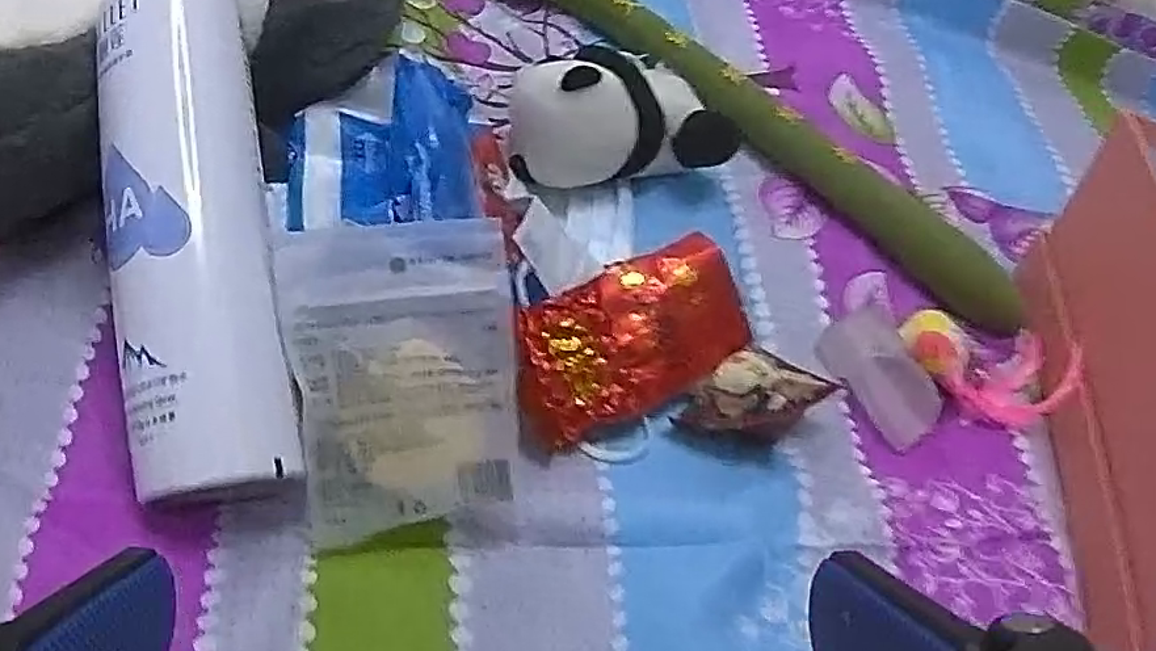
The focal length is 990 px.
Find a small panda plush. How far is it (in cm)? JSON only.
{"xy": [614, 117], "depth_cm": 43.0}
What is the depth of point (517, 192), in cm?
43.3
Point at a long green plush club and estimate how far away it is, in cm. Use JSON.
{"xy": [706, 71], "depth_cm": 49.9}
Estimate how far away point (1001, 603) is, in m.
0.33
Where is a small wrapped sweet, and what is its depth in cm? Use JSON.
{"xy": [752, 394], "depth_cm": 36.5}
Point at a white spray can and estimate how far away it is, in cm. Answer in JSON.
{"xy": [188, 231], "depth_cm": 31.4}
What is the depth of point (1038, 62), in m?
0.62
